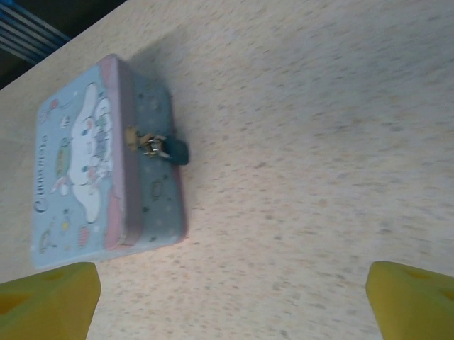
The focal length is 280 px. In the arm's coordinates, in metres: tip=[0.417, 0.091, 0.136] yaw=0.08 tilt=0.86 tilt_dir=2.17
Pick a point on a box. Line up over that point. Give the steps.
Box: at (108, 202)
Where the gripper would land: (319, 259)
Gap right in the image ≈ -0.136 m
Gap up in the image ≈ 0.043 m
Image right, in the arm's axes = (cos(yaw), sin(yaw)) = (cos(0.08), sin(0.08)) = (0.997, 0.080)
Image up, in the arm's axes = (-sin(yaw), cos(yaw)) = (-0.080, 0.997)
Move = gap right · image right + gap up · image up = -0.136 · (0.997, 0.080) + 0.043 · (-0.080, 0.997) = (-0.139, 0.032) m
Target = tip + move = (0.417, 0.091) + (-0.139, 0.032) = (0.278, 0.123) m
Distance to move = √((-0.139)² + 0.032²) = 0.143 m
Lined up already (within 0.02 m)? 0.143 ≥ 0.02, so no
